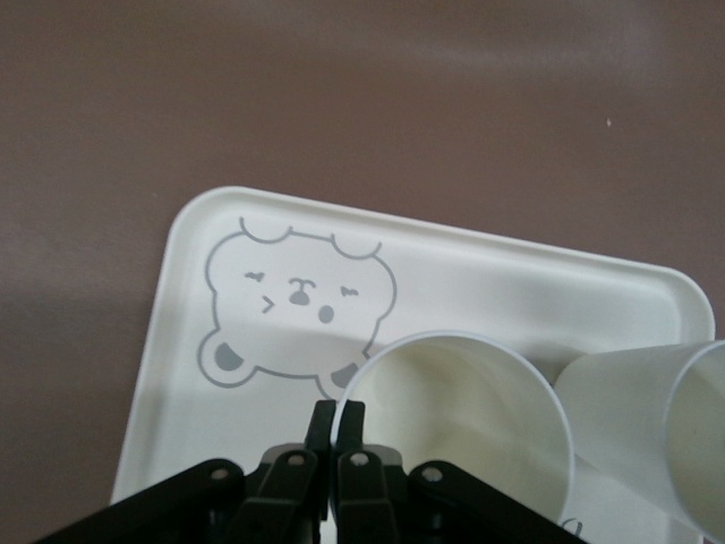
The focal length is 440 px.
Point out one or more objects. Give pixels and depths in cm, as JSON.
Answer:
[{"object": "tray", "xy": [510, 285], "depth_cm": 25.1}]

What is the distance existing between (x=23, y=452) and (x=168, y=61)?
0.219 m

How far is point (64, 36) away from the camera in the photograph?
24.1cm

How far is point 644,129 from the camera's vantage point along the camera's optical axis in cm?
27.6

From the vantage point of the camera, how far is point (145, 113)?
0.793ft

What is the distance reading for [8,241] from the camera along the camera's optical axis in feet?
0.741

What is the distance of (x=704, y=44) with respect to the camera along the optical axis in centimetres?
28.8

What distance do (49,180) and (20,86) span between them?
5.5 cm

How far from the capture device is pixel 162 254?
0.768ft

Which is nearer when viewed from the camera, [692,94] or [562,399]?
[562,399]

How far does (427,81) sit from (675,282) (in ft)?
0.627

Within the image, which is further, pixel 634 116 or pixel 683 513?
pixel 634 116

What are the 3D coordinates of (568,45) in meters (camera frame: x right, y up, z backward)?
(0.129, 0.147, -0.277)

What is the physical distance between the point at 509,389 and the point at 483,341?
1.21 inches

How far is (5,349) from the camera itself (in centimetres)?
22.0

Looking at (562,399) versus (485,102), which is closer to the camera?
(562,399)

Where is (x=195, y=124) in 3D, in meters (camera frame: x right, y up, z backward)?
(-0.095, 0.085, -0.244)

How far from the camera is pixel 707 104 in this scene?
0.283 meters
